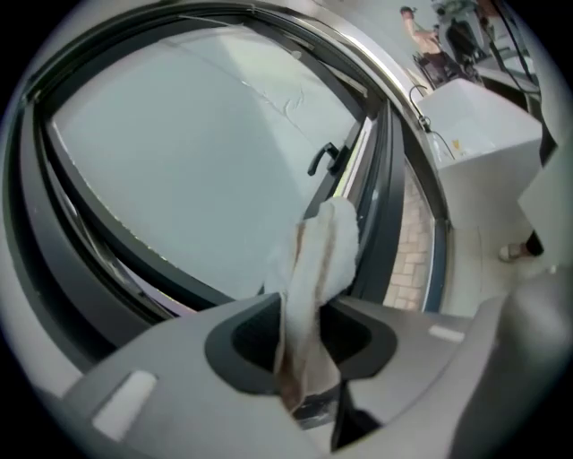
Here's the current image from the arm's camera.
Query: Find the depth of the spot at pixel (382, 126).
Result: 9.5 inches
Query: Next, the distance between the spot at pixel (206, 231) and the cloth located at (320, 255).
Result: 6.4 inches
Query: Can you tell how far the cloth located at (320, 255) is from the camera?
Result: 3.8 inches
Query: Need depth of the spot at pixel (284, 194) from the camera.
Result: 9.6 inches
Query: Of the spot at pixel (380, 274) and the spot at pixel (196, 151), which lies nearer to the camera?
Result: The spot at pixel (380, 274)
Query: What's the depth to the spot at pixel (206, 231)?
Result: 6.9 inches
Query: If I'm looking through this camera, how far away is the spot at pixel (269, 326)?
Result: 3.3 inches
